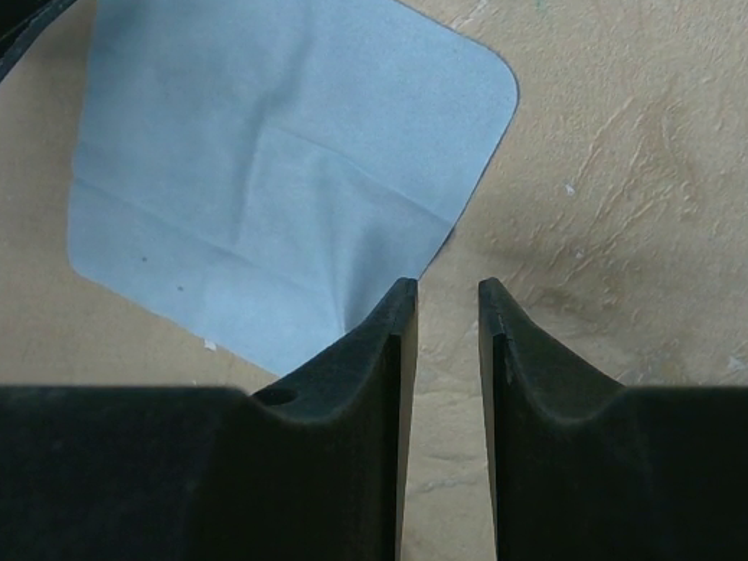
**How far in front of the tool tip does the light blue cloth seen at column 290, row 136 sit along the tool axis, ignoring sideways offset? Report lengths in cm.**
5.2cm along the approach axis.

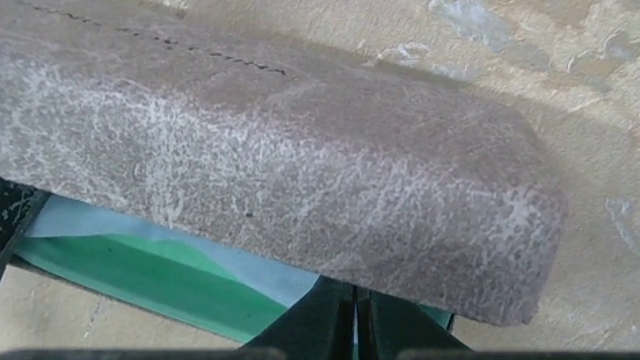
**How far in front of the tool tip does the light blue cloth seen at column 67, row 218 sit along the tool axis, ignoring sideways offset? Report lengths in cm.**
1.5cm along the approach axis.

